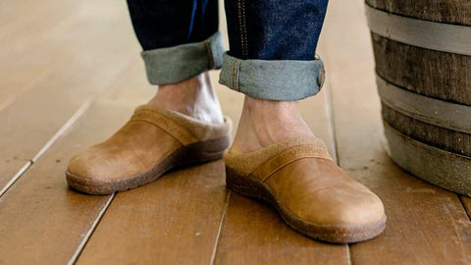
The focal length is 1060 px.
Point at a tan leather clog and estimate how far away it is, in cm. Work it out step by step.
Location: (146, 150)
Endpoints: (66, 176), (231, 123)
Span in the image = sqrt((231 - 66)^2 + (176 - 123)^2) = 173 px
Physical span: about 25.7 cm
Depth = focal length * physical span / span in the image = 1060 * 25.7 / 173 = 157.5 cm
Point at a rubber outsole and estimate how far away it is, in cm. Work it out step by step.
Location: (156, 172)
Endpoints: (72, 187), (229, 144)
Span in the image = sqrt((229 - 72)^2 + (187 - 144)^2) = 163 px
Physical span: about 24.6 cm
Depth = focal length * physical span / span in the image = 1060 * 24.6 / 163 = 160.0 cm
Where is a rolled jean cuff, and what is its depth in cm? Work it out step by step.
Location: (273, 78)
Endpoints: (220, 75), (323, 80)
Span in the image = sqrt((323 - 220)^2 + (80 - 75)^2) = 103 px
Physical span: about 13.9 cm
Depth = focal length * physical span / span in the image = 1060 * 13.9 / 103 = 143.0 cm
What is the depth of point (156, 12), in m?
1.576
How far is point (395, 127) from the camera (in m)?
1.597
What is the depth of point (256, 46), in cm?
141.0
